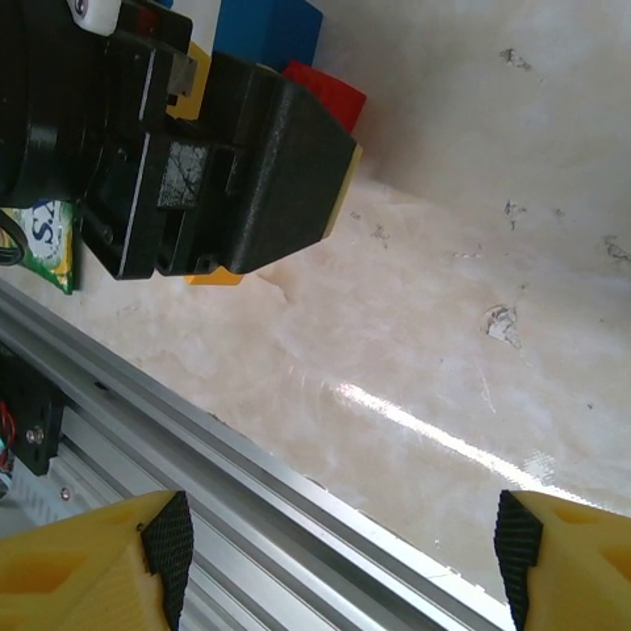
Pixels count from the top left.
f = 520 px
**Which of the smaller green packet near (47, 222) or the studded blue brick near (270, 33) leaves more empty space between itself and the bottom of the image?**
The studded blue brick

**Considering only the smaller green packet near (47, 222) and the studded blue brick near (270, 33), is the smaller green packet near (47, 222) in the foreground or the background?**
The background

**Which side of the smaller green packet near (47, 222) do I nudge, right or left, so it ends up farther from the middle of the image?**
Right

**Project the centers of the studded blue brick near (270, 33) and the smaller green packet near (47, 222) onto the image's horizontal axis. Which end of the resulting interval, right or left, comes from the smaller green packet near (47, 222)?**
Left

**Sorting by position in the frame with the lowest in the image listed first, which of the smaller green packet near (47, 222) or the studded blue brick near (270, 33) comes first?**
The smaller green packet

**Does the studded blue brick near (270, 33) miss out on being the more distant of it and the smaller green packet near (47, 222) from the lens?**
Yes

